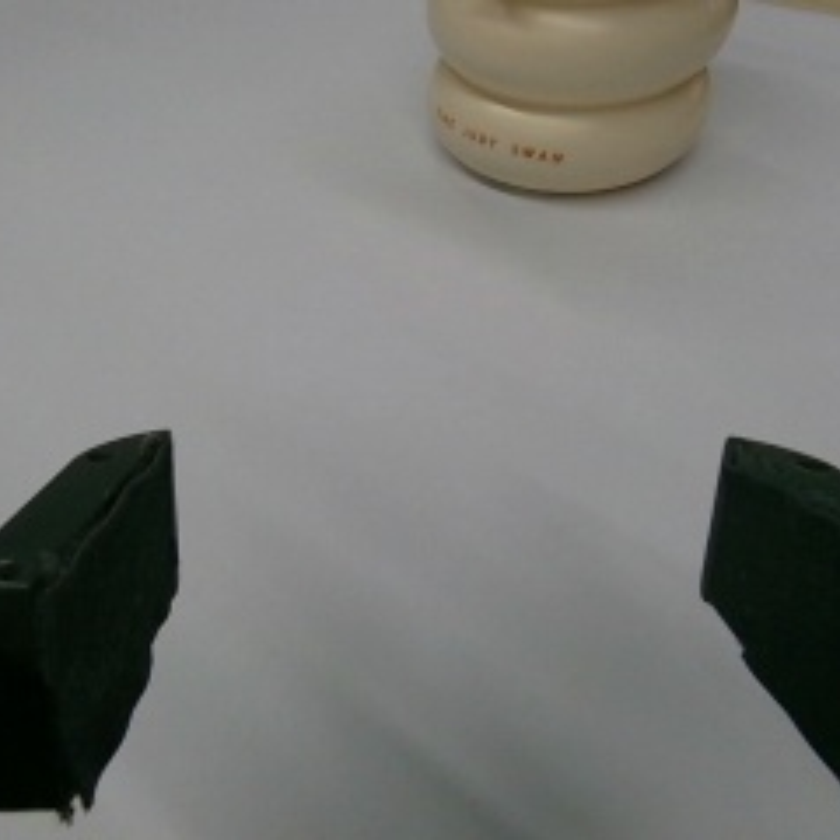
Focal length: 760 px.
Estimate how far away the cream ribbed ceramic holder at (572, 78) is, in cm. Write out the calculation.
True span: about 9.2 cm
Edge pixels: (432, 96), (705, 96)
Apparent span = 705 - 432 = 273 px
Distance = focal length * true span / apparent span = 760 * 9.2 / 273 = 25.6 cm
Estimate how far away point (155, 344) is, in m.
0.24
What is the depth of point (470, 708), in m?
0.15
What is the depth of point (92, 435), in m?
0.21
